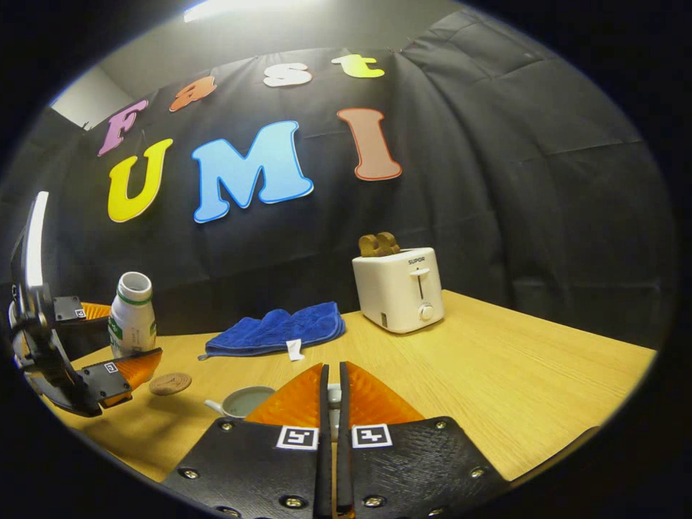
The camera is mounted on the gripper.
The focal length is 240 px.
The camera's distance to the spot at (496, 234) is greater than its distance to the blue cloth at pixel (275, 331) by 0.161 m.
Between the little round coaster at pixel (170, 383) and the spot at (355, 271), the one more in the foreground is the little round coaster at pixel (170, 383).
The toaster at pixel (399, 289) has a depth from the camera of 0.410 m.
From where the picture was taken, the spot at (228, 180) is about 0.641 m away.
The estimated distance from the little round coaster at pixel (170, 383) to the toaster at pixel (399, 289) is 0.449 m.
